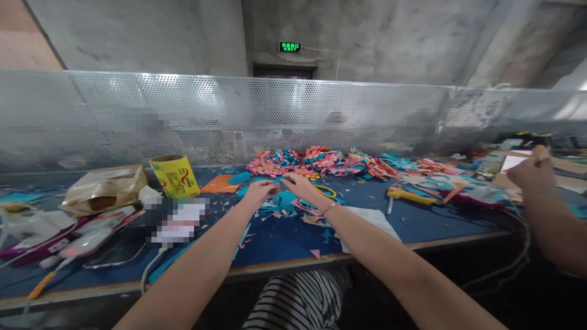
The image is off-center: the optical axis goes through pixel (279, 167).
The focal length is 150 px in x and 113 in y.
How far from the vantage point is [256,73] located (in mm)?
2059

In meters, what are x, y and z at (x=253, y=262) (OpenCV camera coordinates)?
(-0.044, 0.217, 0.254)

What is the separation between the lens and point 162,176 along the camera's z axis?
396 mm

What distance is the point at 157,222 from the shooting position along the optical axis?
319mm

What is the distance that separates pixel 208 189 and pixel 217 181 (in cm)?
6.0

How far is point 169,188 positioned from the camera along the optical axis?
415 millimetres

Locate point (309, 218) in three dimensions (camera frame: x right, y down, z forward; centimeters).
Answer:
(7.2, 16.6, 36.0)

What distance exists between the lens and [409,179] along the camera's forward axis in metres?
0.59

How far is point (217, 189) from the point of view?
51.7 cm

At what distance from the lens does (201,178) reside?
0.62 metres

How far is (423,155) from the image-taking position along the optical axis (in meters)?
0.93

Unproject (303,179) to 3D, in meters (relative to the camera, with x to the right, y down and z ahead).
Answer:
(0.059, 0.041, 0.367)

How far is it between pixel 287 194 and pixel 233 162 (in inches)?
17.71

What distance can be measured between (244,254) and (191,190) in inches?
11.72

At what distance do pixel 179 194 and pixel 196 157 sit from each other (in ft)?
1.48

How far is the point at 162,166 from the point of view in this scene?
381 millimetres

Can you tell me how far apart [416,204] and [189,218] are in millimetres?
616

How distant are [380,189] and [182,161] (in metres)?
0.63
